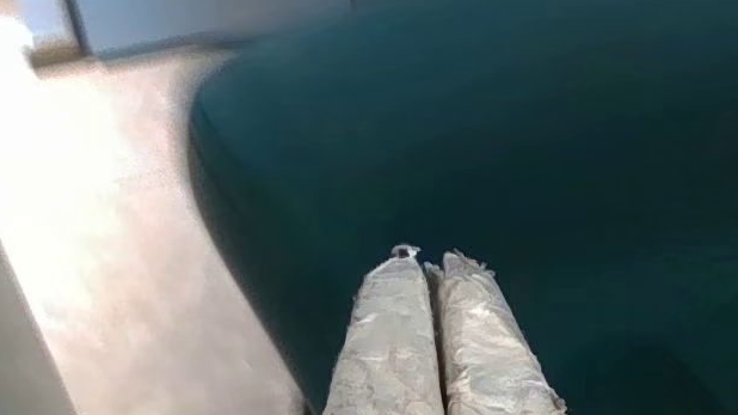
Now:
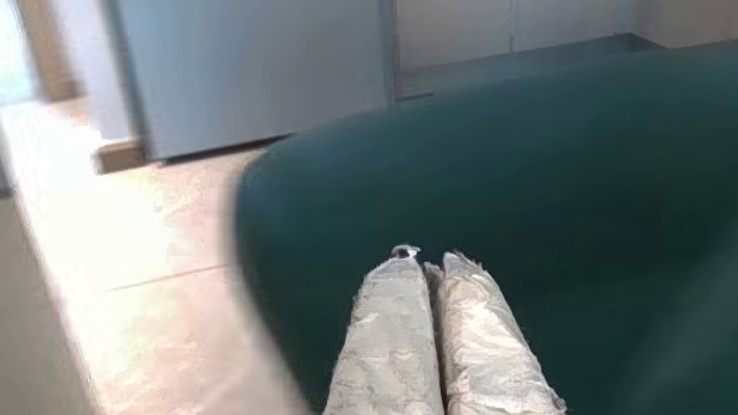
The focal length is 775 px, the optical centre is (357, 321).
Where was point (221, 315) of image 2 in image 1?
[170, 229]
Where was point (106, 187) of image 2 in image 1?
[39, 89]
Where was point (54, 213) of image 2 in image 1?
out of view
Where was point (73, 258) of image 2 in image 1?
[6, 168]
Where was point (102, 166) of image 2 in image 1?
[32, 63]
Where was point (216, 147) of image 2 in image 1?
[157, 41]
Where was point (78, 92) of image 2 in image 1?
out of view
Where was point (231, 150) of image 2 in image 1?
[176, 47]
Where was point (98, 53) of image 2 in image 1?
out of view
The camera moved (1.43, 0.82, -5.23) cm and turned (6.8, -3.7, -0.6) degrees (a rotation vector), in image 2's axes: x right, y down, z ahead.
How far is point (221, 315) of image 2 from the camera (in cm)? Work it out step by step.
In image 1: (170, 229)
Lens distortion: small
Without the rotation = (170, 229) rotated by (-6.8, 3.7, 0.6) degrees = (224, 320)
Shift in y = 320 - 315 = 5 px, too small to triangulate
Depth ~ 136.7 cm
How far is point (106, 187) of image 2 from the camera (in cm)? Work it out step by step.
In image 1: (39, 89)
Lens distortion: small
Without the rotation = (39, 89) rotated by (-6.8, 3.7, 0.6) degrees = (106, 188)
Shift in y = 188 - 187 = 1 px, too small to triangulate
Depth ~ 181.0 cm
